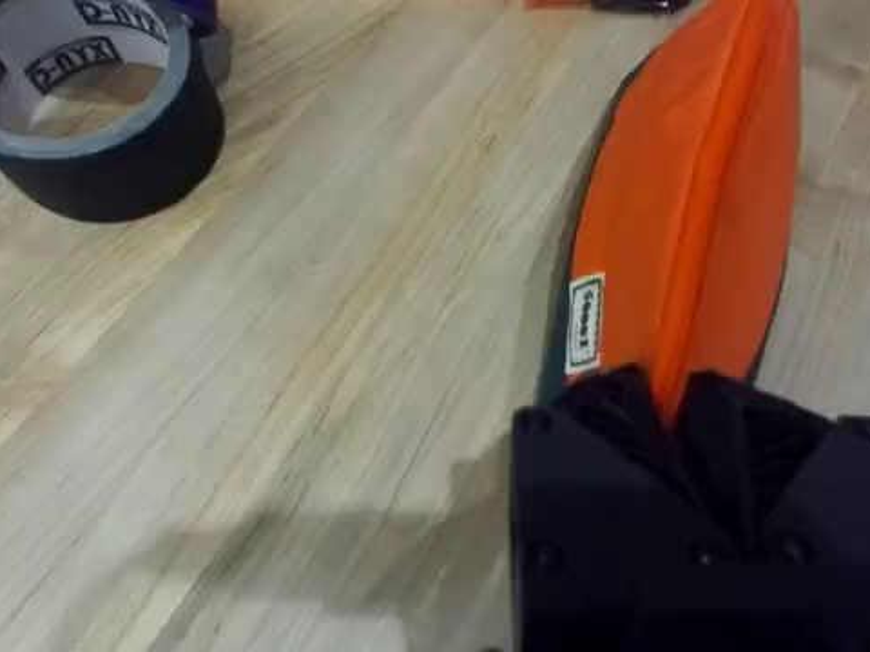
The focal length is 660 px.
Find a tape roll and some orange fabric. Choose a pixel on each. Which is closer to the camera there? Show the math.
Tape roll: at (111, 174), depth ~ 25.7 cm
Orange fabric: at (682, 232), depth ~ 20.2 cm
Depths: 20.2 < 25.7
Answer: orange fabric
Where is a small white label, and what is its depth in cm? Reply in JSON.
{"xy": [586, 290], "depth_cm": 22.9}
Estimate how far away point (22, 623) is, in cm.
23.2
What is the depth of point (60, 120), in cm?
29.7
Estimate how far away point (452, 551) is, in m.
0.255
